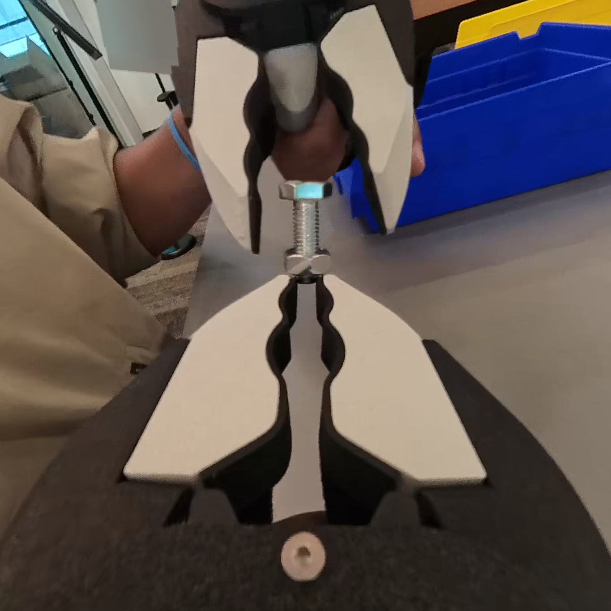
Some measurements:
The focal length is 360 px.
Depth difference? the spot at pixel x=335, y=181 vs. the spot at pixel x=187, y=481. 40.3 centimeters
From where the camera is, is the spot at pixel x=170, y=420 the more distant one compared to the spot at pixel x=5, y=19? nope
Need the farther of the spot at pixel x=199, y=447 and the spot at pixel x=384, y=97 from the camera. the spot at pixel x=384, y=97
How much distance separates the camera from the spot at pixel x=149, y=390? 8.0 centimeters
